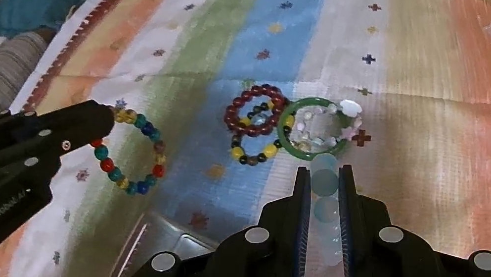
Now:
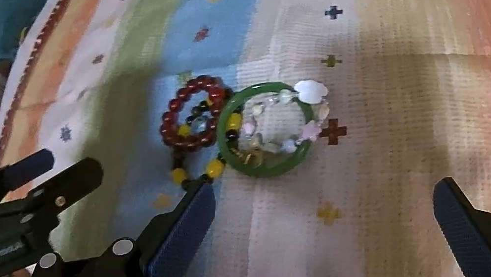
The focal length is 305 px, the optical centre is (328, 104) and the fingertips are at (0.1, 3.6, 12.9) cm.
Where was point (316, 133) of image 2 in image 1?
[351, 136]
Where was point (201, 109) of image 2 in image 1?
[261, 108]
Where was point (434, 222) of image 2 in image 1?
[424, 203]
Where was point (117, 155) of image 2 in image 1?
[178, 130]
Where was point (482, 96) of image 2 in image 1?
[464, 128]
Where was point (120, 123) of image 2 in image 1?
[183, 107]
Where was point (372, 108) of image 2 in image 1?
[390, 126]
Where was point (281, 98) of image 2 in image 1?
[328, 109]
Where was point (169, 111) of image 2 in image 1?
[233, 105]
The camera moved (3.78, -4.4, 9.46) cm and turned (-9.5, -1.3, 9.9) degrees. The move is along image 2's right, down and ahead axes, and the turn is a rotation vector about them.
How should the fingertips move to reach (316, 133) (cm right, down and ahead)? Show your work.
Match in image 1: (351, 136)
Lens distortion: small
Corrected for the turn = (351, 136) rotated by (9.5, 1.3, -9.9) degrees = (359, 81)
Shift in y = 81 − 133 = -52 px
Pixels from centre = 81 − 104 = -23 px
Depth = (focal length × move down − pixels from centre × move ahead) / shift = (305 × (-4.4) − (-23) × 9.46) / (-52) = (-1342 − (-217.58)) / (-52) = -1124.42 / (-52) = 21.6 cm
Right of the camera = (x − centre x) × depth / focal length = (316 − 328) × 21.6 / 305 = -0.8 cm
Down from the camera = (y − centre y) × depth / focal length = (133 − 104) × 21.6 / 305 = 2.1 cm
From the fingertips = (right, down, depth) − fingertips = (-0.8, 2.1, 21.6) − (0.1, 3.6, 12.9) = (-0.9, -1.5, 8.7) cm
If I closed now, would that point be between the fingertips? no
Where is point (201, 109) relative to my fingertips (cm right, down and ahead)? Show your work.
Match in image 1: (261, 108)
Lens distortion: too large to triangulate
Depth by eye ≈ 25.0 cm
Right of the camera ≈ -11.1 cm
Down from the camera ≈ 0.4 cm
From the fingertips = (right, down, depth) − fingertips = (-11.1, 0.4, 25.0) − (0.1, 3.6, 12.9) = (-11.2, -3.2, 12.1) cm
If I closed now, would that point be between the fingertips? no
